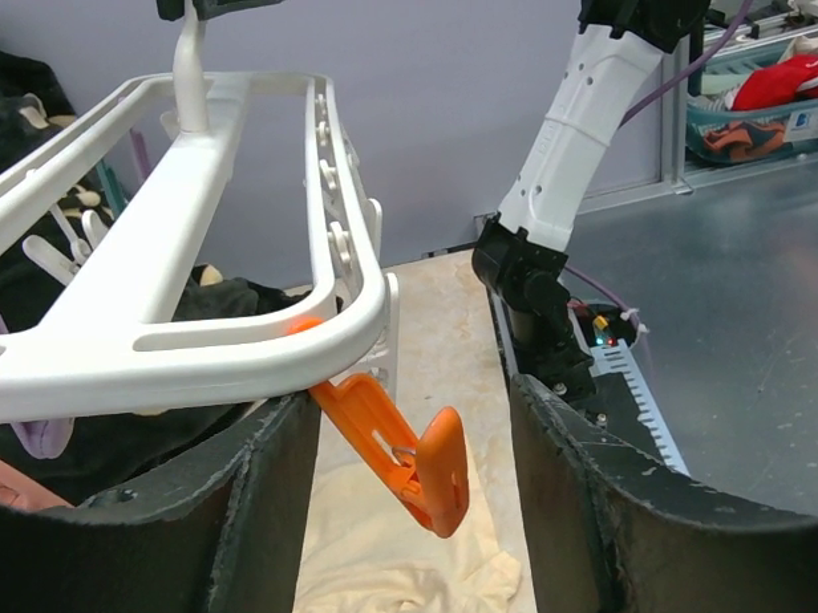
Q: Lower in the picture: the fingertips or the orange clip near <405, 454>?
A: the orange clip near <405, 454>
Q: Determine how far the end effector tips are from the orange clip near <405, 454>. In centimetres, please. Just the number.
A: 1.7
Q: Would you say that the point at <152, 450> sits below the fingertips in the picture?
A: yes
